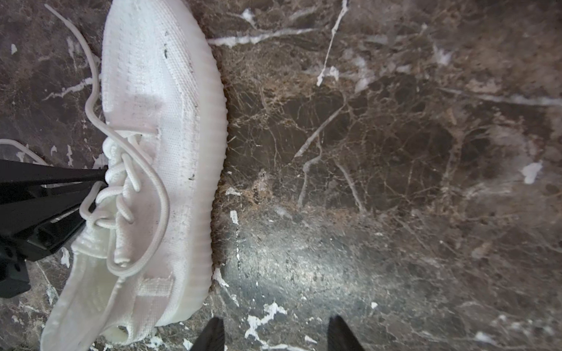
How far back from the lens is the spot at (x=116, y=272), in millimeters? 143 millimeters
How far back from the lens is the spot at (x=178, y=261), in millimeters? 181 millimeters
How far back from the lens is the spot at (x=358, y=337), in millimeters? 183 millimeters
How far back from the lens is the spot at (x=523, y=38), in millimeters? 134 millimeters
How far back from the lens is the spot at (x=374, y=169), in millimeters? 164 millimeters
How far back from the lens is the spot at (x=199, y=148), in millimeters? 174 millimeters
